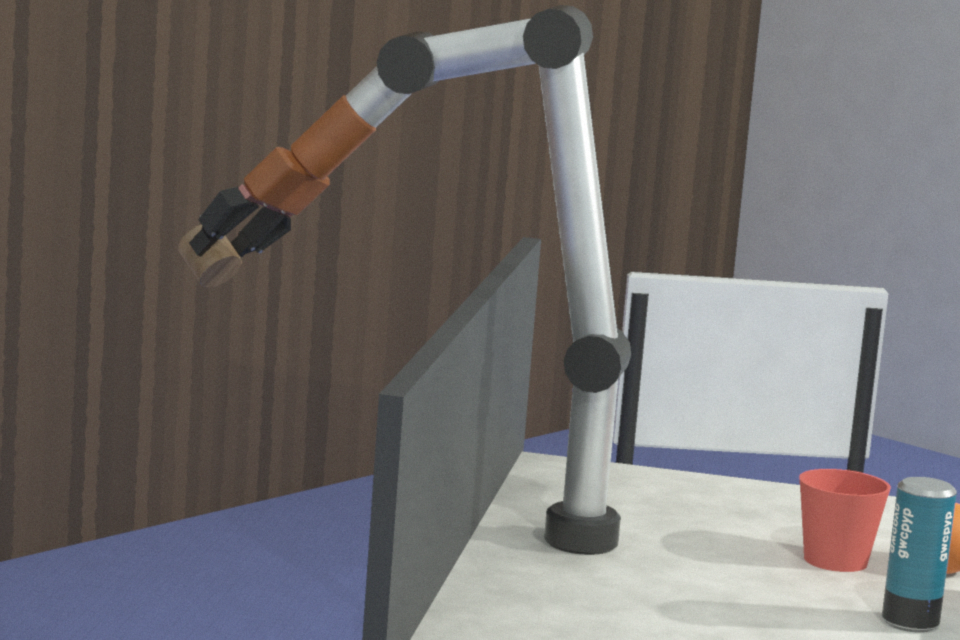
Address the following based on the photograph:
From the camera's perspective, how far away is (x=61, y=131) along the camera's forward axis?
4445mm

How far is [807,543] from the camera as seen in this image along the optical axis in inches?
87.06

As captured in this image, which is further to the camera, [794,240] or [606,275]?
[794,240]

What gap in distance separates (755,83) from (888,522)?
3.94 m

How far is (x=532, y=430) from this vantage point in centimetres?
577.5

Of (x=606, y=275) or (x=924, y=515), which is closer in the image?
(x=924, y=515)

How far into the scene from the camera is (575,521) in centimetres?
218.2

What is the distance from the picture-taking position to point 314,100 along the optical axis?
4.95 metres

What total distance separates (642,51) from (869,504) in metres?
3.73

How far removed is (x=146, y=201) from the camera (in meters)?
4.65

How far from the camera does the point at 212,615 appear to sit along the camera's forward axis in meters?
4.34

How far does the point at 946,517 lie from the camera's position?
2.02 metres

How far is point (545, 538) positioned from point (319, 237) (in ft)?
9.51

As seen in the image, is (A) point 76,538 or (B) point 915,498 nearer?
(B) point 915,498

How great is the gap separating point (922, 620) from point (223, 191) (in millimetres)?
777

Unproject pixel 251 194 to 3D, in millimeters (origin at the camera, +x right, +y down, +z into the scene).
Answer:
(-223, -122, 2194)

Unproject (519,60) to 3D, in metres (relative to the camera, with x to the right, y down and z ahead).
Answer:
(0.037, -0.246, 2.129)
